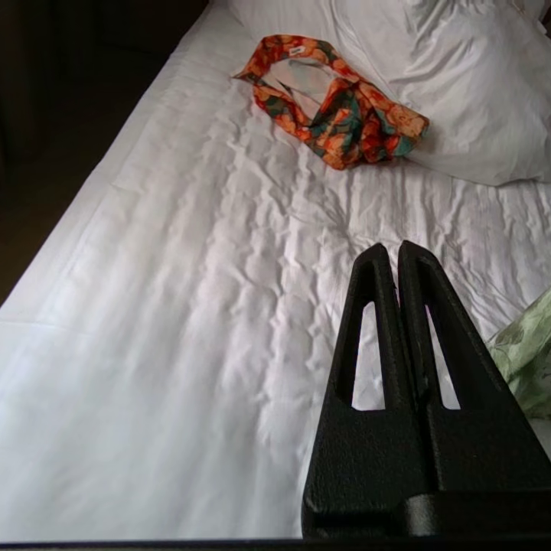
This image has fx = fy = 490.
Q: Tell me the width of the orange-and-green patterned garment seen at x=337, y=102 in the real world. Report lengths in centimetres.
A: 20.3 centimetres wide.
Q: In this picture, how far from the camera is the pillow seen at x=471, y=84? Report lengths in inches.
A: Roughly 43.4 inches.
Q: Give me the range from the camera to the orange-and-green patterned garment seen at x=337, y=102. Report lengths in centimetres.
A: Somewhere near 104.8 centimetres.
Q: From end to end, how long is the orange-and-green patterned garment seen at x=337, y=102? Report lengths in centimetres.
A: Around 43.0 centimetres long.
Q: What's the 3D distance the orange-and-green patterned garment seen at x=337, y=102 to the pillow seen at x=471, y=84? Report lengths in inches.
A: Around 12.3 inches.
